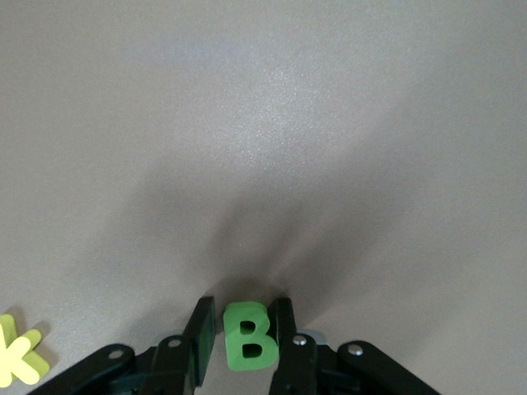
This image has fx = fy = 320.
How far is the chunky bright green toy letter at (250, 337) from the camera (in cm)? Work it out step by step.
Real size ≈ 3.2 cm
Edges: (247, 302), (254, 369)
Apparent size = √((254 − 247)² + (369 − 302)²) = 67 px
Distance from the camera = focal length × real size ÷ apparent size = 320 × 3.2 ÷ 67 = 15.3 cm
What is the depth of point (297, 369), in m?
0.094
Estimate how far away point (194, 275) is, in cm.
15.6
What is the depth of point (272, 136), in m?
0.150
